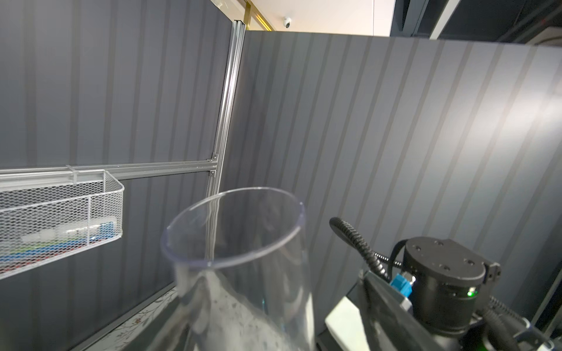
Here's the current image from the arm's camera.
Could you estimate how far the point at x=95, y=13 is from the camera?
[A] 0.385 m
[B] 0.236 m
[A] 0.385 m
For this image, determine the depth of the point at x=393, y=140.
[A] 0.552 m
[B] 0.867 m
[A] 0.552 m
is the point at x=356, y=189 closer than 0.8 m to the camera
[A] No
[B] Yes
[B] Yes
